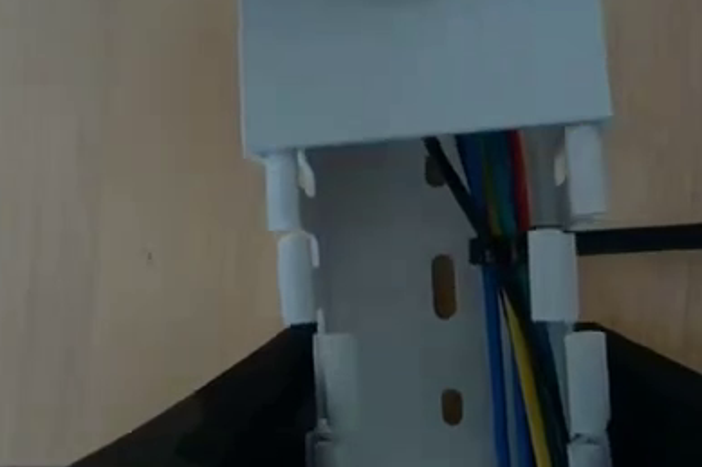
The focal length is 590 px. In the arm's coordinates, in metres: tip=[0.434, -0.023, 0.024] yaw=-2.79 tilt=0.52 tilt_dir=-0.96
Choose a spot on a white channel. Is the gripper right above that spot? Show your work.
White channel: pixel (385, 311)
Where the gripper would land: (453, 344)
Offset right in the image ≈ -0.013 m
Offset up in the image ≈ 0.007 m
Image right, in the arm's axes = (cos(yaw), sin(yaw)) = (cos(-2.79), sin(-2.79)) = (-0.939, -0.344)
Image up, in the arm's axes = (-sin(yaw), cos(yaw)) = (0.344, -0.939)
Move = offset right × image right + offset up × image up = -0.013 × (-0.939, -0.344) + 0.007 × (0.344, -0.939) = (0.015, -0.002) m
Goal = tip + move = (0.434, -0.023) + (0.015, -0.002) = (0.449, -0.025) m
Length of the move = √(0.015² + (-0.002)²) = 0.015 m
Lined up (within 0.02 m)? 0.015 < 0.02, so yes
